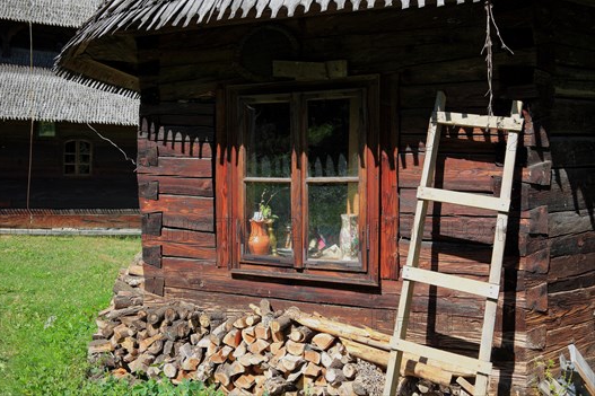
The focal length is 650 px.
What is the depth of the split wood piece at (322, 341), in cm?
456.2
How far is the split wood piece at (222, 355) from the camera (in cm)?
474.2
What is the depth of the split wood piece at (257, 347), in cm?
463.7
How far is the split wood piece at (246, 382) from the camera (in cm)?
456.6
